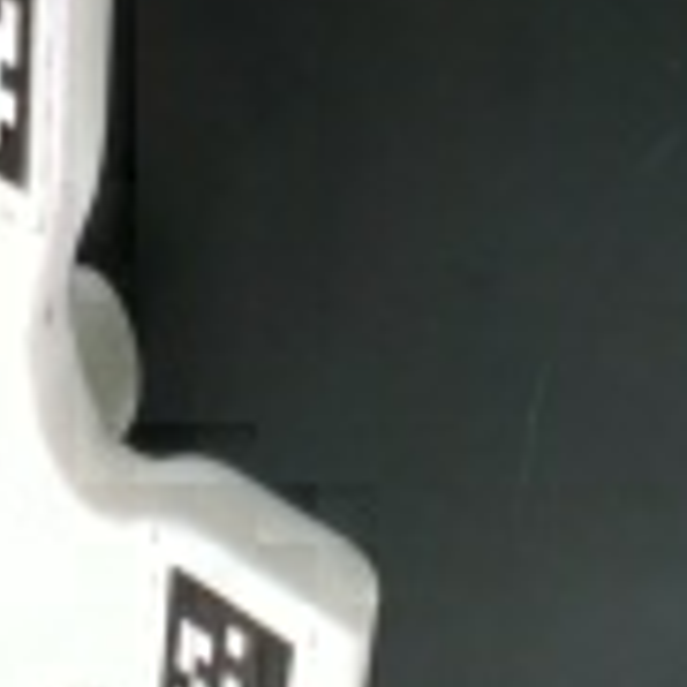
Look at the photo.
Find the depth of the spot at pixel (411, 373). about 23.2 cm
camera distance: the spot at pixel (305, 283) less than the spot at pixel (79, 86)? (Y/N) N
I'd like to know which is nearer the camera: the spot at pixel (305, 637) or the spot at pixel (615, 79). the spot at pixel (305, 637)
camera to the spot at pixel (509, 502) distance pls about 23.6 cm
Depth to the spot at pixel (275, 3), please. about 22.4 cm
